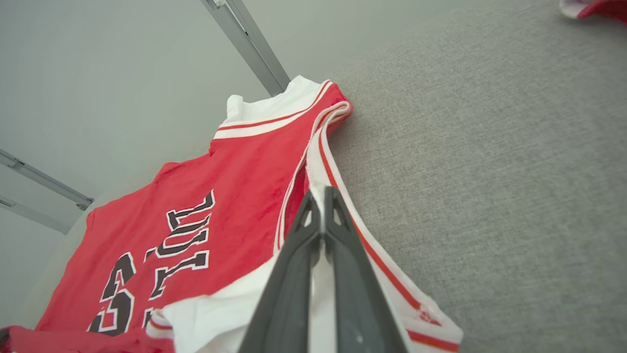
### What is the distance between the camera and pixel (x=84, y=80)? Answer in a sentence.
It's 24.6 inches away.

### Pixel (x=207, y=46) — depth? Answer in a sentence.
The camera is 22.4 inches from pixel (x=207, y=46).

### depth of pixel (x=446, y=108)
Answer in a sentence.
Its depth is about 6.6 inches.

